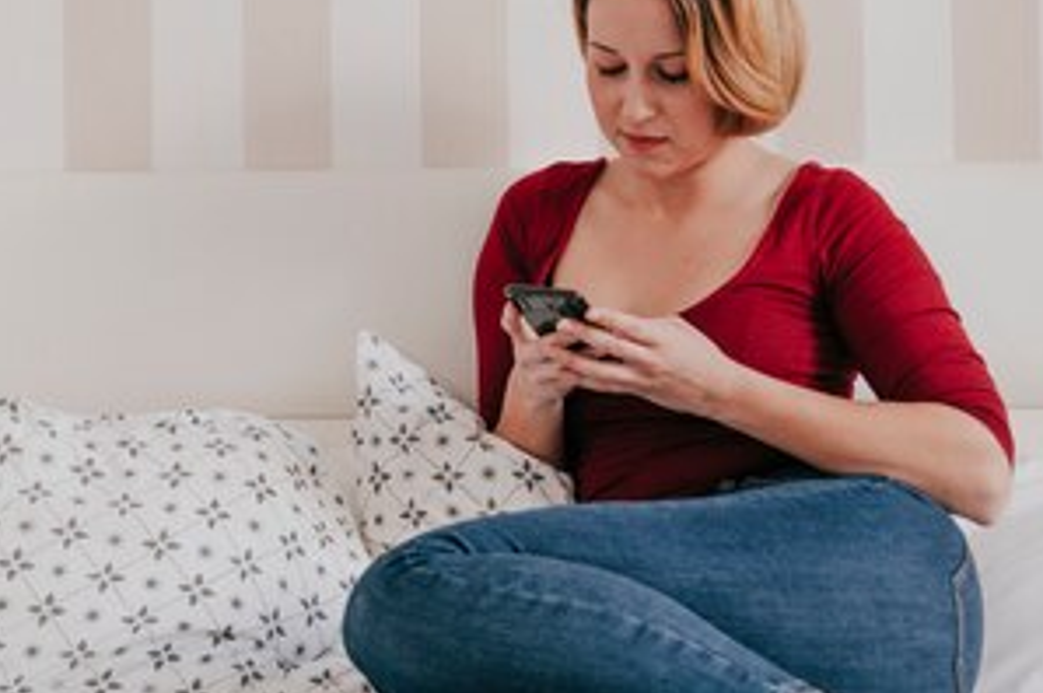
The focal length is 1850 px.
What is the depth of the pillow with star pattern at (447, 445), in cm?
193.5
